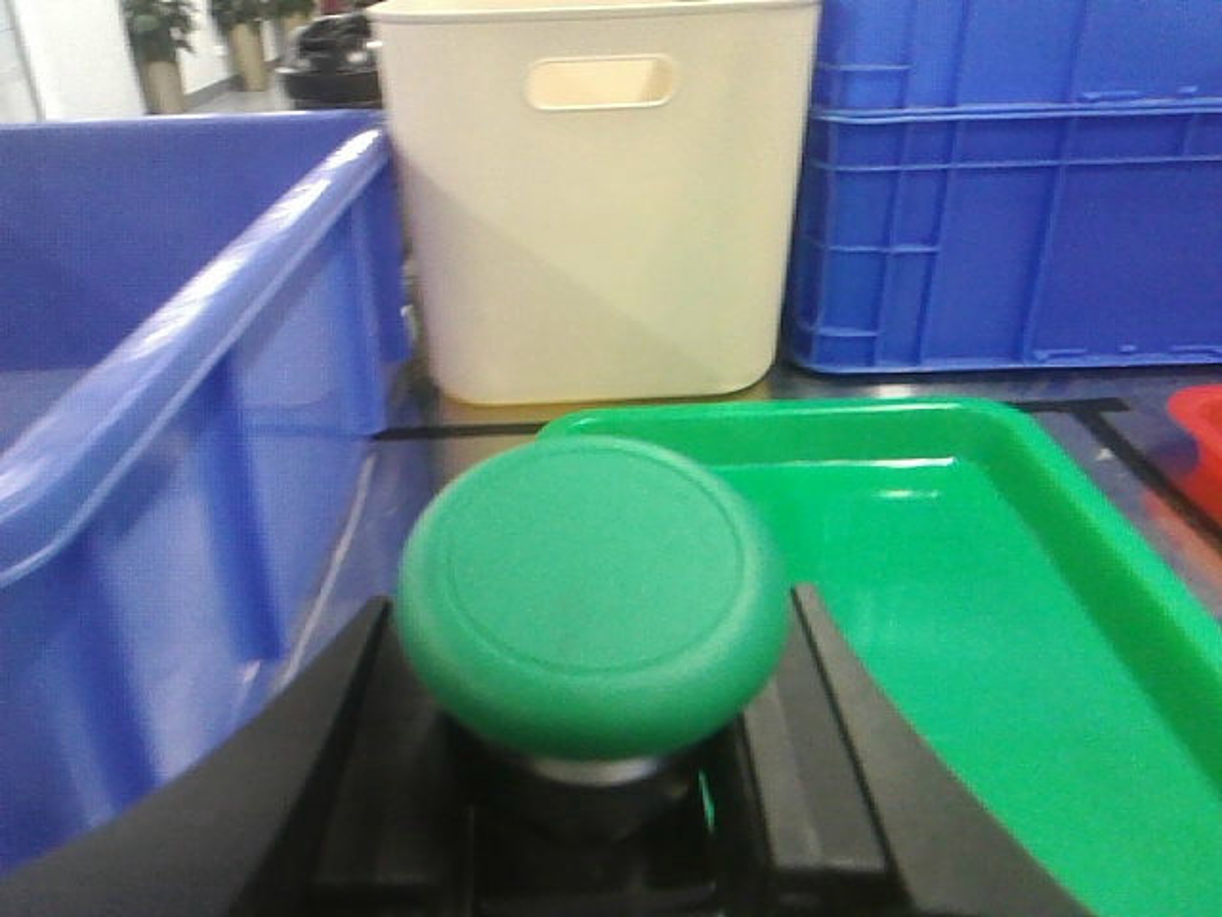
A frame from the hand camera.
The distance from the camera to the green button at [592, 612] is 8.2 cm.
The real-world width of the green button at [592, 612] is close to 3.5 cm.
